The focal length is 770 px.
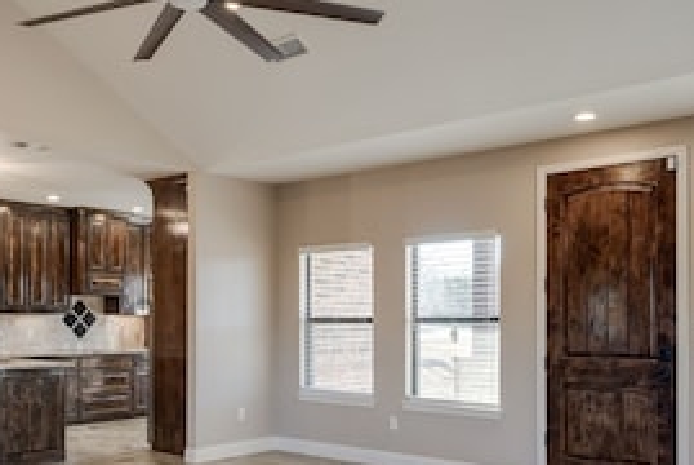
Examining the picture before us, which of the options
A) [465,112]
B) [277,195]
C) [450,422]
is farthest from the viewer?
[277,195]

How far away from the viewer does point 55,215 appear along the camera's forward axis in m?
9.17

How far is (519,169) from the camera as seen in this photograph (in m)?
6.19

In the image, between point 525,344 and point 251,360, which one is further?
point 251,360

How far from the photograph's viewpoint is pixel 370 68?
523 centimetres

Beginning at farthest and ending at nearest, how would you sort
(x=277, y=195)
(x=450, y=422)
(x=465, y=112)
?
(x=277, y=195)
(x=450, y=422)
(x=465, y=112)

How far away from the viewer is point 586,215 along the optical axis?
584cm

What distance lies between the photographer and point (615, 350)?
5605 mm

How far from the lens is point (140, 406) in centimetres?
951

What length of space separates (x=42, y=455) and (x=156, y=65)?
340cm

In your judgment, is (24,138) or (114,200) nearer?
(24,138)

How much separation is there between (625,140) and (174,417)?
431 cm

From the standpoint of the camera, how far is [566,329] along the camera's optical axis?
5827mm

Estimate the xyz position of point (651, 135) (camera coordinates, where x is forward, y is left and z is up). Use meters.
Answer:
(5.65, -2.03, 0.61)

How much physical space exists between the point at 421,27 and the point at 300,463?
3801 mm

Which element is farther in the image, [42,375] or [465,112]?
[42,375]

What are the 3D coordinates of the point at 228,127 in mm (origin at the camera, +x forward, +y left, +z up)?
(6226, 974, 807)

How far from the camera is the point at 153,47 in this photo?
3799 mm

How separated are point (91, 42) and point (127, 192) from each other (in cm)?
287

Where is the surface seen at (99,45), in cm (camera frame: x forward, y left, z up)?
(570, 184, 135)

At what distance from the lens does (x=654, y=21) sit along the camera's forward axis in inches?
172

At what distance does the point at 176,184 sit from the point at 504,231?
2.95 m

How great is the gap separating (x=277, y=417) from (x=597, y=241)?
3414mm
